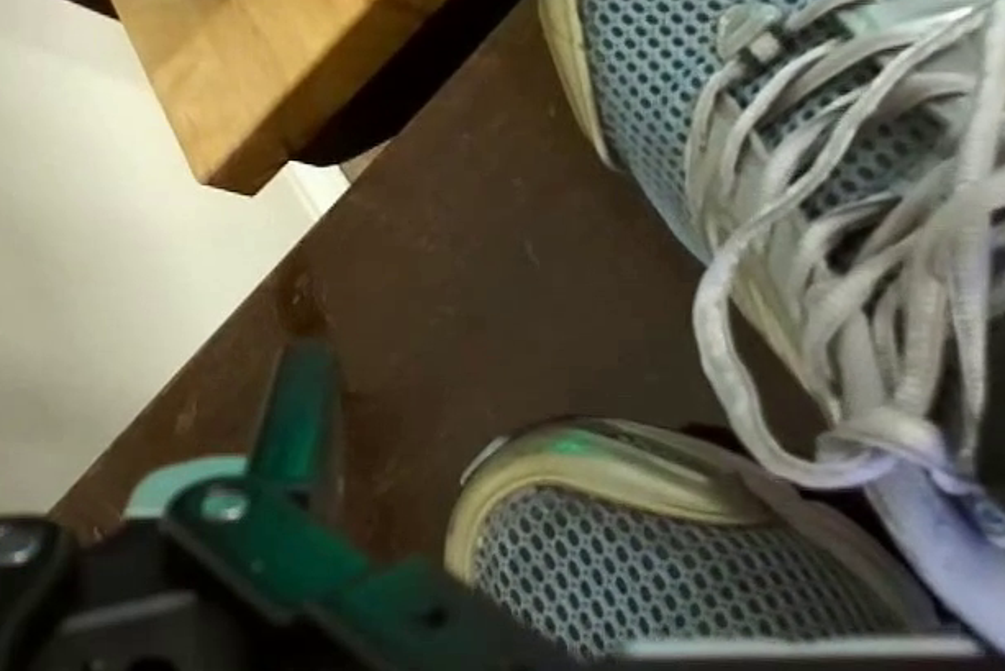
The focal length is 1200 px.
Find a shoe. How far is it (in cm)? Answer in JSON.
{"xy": [635, 538], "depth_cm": 25.5}
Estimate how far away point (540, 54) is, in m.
0.358
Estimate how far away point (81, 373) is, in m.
0.897
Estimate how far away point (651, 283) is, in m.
0.324
